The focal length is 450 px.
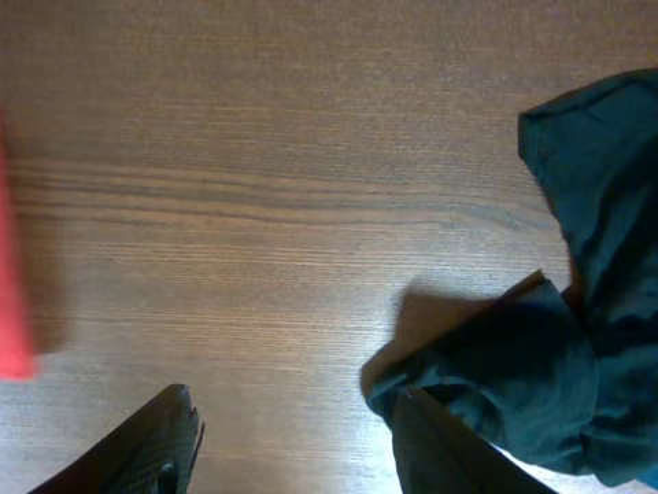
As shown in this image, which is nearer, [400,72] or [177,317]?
[400,72]

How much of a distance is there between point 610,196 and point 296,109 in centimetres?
19.9

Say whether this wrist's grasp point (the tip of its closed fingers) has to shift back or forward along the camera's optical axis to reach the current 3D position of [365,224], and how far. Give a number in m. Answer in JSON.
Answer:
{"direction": "forward", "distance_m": 0.194}

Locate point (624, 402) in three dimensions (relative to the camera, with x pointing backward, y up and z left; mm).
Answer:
(-283, -94, -178)

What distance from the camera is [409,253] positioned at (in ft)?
0.973

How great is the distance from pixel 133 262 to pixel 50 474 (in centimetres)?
18.4

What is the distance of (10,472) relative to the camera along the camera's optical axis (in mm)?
314

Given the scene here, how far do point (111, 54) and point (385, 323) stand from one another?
0.790 ft

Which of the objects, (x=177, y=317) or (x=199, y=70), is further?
(x=177, y=317)

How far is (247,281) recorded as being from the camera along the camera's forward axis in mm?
292

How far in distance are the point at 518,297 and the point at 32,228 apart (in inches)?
12.70

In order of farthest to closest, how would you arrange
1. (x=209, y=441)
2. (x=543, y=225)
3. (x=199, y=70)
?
(x=209, y=441), (x=543, y=225), (x=199, y=70)

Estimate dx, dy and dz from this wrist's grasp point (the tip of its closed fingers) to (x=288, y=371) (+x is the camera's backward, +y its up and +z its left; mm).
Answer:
(-217, -52, 21)

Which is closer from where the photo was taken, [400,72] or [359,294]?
[400,72]

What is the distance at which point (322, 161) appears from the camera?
0.276m

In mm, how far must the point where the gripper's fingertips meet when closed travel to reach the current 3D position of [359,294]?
208

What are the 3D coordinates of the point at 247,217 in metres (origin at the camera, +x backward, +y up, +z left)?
(-0.281, 0.019, 0.052)

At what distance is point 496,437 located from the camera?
29.6 cm

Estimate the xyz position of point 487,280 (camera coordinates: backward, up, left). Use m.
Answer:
(-0.306, -0.022, -0.105)

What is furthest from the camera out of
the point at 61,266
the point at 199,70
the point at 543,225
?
the point at 543,225

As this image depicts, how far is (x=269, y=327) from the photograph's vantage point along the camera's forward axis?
0.301 m

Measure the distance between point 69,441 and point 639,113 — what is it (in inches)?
17.22

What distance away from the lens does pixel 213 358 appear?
0.997 ft

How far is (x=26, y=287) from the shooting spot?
28.0 cm

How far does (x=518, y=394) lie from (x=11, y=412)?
34.2cm

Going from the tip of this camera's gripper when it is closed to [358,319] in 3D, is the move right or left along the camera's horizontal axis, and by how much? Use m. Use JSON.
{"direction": "right", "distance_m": 0.028}

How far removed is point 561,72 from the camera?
0.906 feet
